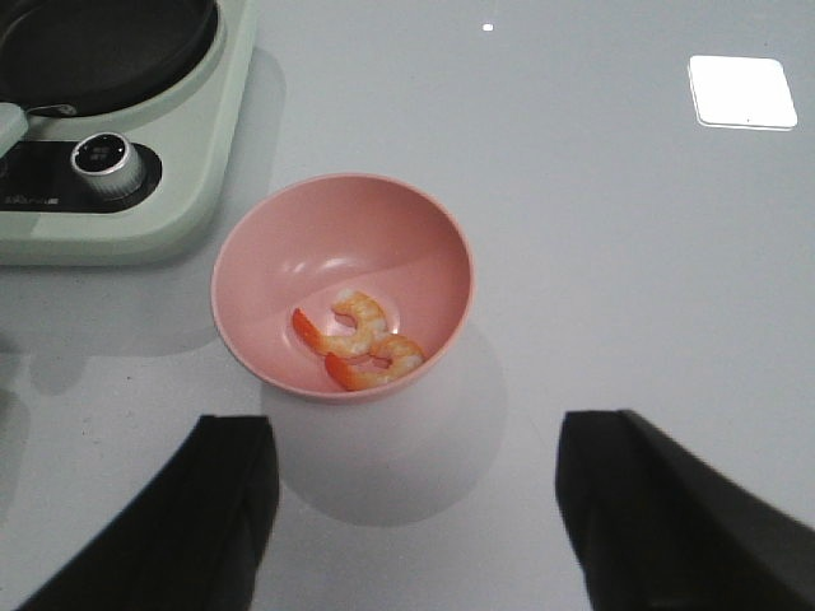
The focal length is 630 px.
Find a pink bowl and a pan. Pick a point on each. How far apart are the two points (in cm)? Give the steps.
Pink bowl: at (369, 234), depth ~ 37.2 cm
Pan: at (78, 57), depth ~ 40.9 cm
Offset across the image ~ 22.4 cm
Depth offset = 40.9 - 37.2 = 3.7 cm
Distance = sqrt(offset across the image**2 + depth offset**2) = sqrt(22.4**2 + 3.7**2) = 22.7 cm
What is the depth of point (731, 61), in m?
0.478
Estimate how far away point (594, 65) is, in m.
0.479
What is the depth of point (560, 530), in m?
0.313
